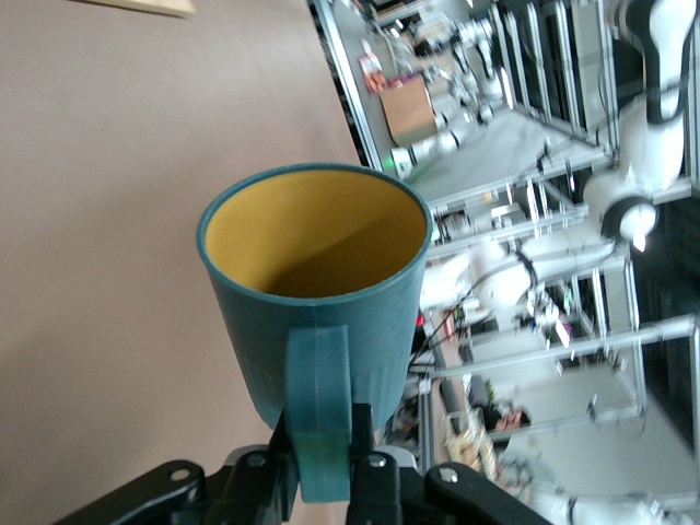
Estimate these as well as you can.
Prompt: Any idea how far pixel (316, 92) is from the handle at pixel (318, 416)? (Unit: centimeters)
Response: 129.9 cm

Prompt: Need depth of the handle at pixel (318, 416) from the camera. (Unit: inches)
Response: 4.4 in

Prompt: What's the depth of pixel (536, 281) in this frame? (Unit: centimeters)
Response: 102.9 cm

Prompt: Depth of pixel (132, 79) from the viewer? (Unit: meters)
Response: 0.463 m

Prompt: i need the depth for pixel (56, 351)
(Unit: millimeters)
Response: 304 mm

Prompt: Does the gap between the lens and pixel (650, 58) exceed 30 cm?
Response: Yes

